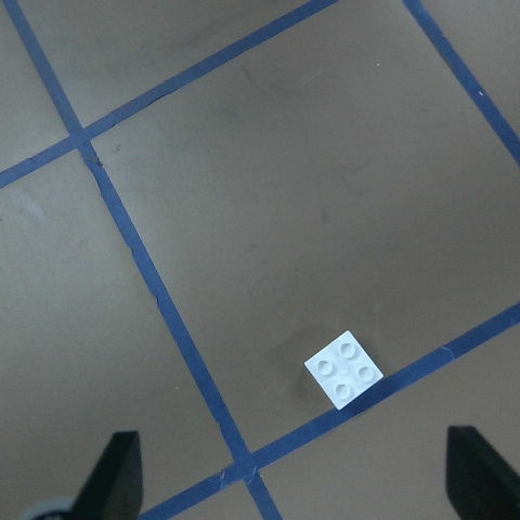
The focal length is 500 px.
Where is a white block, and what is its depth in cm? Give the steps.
Location: (341, 367)
Endpoints: (326, 346), (361, 393)
Size in pixels = sqrt((361 - 326)**2 + (393 - 346)**2) = 59 px
Real size ~ 3.2 cm
Depth = focal length * real size / size in pixels = 500 * 3.2 / 59 = 27.1 cm
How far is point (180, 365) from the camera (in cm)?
30.9
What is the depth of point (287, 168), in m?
0.324
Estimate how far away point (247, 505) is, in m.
0.291
